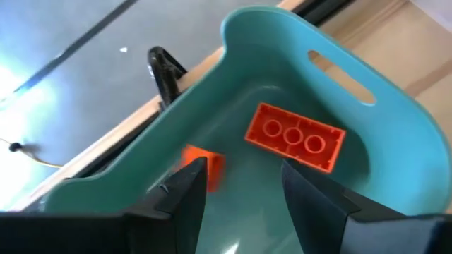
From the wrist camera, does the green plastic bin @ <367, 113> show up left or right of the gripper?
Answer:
To grasp the green plastic bin @ <367, 113>, the jaws have to slide right.
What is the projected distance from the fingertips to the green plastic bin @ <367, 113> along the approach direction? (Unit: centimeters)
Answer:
Only counting the approach direction, the green plastic bin @ <367, 113> is forward of the fingertip plane by 4.1 centimetres.
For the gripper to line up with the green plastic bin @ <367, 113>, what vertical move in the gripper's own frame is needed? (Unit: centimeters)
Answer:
The gripper-frame vertical offset from the gripper line to the green plastic bin @ <367, 113> comes out to 1.6 centimetres up.
